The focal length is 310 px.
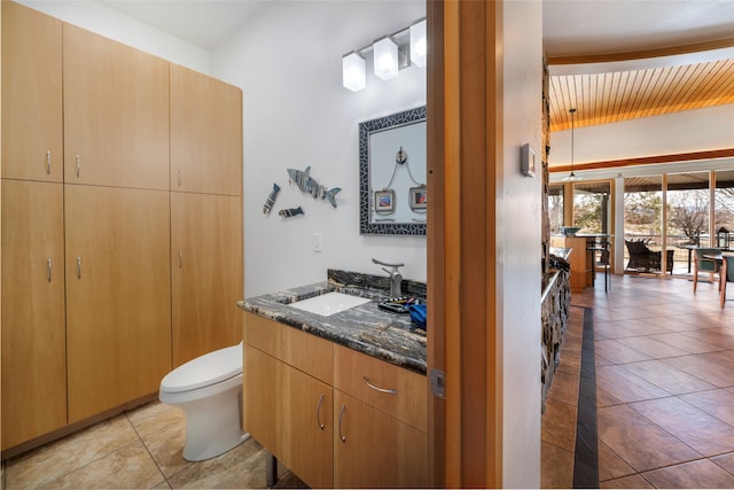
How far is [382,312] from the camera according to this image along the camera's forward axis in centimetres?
145

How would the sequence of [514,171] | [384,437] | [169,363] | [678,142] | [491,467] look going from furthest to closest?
[678,142] → [169,363] → [384,437] → [514,171] → [491,467]

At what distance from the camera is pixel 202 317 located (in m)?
2.46

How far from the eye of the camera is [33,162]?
5.63ft

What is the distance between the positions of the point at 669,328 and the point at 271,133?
15.3 feet

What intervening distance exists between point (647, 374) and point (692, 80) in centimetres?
444

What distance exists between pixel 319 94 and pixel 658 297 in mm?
5971

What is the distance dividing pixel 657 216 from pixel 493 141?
28.3 feet

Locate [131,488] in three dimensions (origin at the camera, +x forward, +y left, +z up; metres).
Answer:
(1.52, 1.14, -1.18)

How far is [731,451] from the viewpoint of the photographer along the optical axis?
1.69m

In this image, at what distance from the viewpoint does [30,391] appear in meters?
1.72

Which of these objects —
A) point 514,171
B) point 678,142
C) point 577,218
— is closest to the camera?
point 514,171

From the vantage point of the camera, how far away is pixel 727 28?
255 cm

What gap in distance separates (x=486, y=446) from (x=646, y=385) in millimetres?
2632

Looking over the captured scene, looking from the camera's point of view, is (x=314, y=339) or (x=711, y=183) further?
(x=711, y=183)

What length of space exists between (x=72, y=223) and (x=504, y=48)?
2372 mm

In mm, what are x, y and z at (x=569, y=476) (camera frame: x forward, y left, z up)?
(1526, -987, -1129)

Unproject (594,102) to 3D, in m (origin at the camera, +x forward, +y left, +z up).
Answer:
(5.27, -3.83, 2.39)

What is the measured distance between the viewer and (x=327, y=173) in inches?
82.0

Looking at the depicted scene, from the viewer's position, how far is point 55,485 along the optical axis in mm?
1535

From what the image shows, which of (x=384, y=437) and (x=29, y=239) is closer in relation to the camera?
(x=384, y=437)

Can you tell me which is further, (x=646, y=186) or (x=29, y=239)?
(x=646, y=186)

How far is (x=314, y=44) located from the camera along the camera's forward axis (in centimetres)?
211
